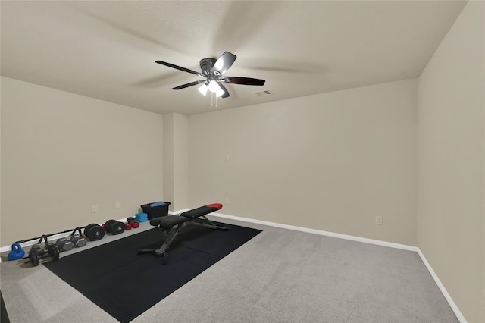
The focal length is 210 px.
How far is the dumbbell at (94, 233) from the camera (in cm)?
331.4
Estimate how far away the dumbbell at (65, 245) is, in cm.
291.1
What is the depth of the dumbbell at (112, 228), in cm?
358.4
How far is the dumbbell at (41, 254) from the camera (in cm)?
262.5
